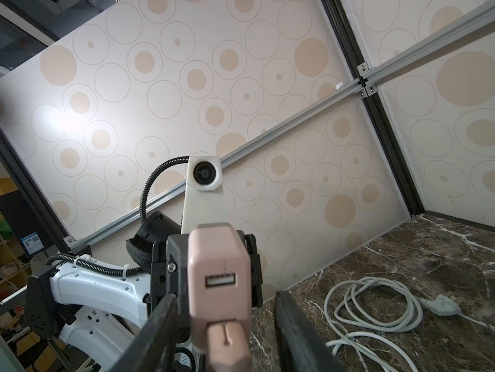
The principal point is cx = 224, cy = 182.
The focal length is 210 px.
1. Estimate the camera-relative 3D coordinates of the empty port. Units: cm. Axes: x right, y down, z forward.
(-0.3, 3.8, 8.7)
2. Where does the pink USB plug lie, in cm, relative to the point between the gripper's closed fingertips? Use camera axes x right, y down, z forward.
(0.2, 0.4, -2.0)
